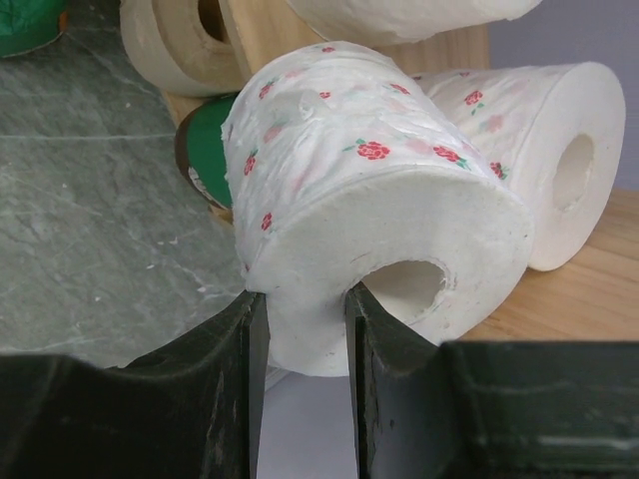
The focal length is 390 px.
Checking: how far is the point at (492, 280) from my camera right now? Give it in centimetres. 15.7 centimeters
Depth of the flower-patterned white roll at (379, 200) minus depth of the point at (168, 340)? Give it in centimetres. -39.7 centimeters
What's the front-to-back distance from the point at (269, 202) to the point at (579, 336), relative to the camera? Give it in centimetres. 5.0 centimeters
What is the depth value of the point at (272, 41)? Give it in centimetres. 20.8 centimeters
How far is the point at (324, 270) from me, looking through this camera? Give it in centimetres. 13.2 centimeters
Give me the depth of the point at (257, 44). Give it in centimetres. 20.5 centimeters
